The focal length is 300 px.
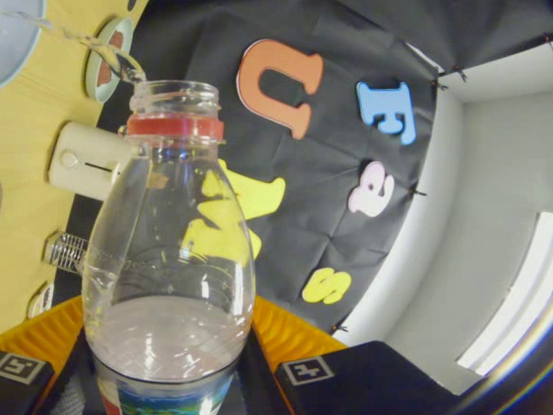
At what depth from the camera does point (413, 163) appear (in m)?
1.314

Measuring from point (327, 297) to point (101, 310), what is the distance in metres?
1.373

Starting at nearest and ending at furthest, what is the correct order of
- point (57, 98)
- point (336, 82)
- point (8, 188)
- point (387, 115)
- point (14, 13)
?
point (14, 13)
point (8, 188)
point (57, 98)
point (336, 82)
point (387, 115)

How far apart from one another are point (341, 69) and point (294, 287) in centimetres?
98.0

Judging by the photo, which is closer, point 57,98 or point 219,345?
point 219,345

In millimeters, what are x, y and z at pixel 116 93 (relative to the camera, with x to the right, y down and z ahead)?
(-406, -351, 645)

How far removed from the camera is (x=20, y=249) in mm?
359

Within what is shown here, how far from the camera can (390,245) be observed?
55.78 inches

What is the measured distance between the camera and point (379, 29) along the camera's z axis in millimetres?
962

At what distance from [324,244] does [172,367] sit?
114.1 centimetres

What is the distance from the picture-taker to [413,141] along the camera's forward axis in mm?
1272

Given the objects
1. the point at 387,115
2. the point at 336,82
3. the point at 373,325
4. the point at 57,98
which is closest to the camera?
the point at 57,98

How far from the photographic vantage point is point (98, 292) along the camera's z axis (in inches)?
3.09

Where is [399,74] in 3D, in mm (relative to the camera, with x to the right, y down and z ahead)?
(605, -615, 1113)

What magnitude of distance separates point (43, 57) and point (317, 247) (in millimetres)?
1118

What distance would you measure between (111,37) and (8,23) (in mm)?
444

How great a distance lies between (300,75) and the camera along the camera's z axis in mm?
905

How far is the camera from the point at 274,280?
1141 mm

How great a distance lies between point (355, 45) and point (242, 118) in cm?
59.4

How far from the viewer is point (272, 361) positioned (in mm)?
86

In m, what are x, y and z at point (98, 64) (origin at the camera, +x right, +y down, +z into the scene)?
(-0.282, -0.281, 0.376)

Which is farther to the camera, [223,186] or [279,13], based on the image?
[279,13]

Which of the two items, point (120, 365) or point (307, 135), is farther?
point (307, 135)
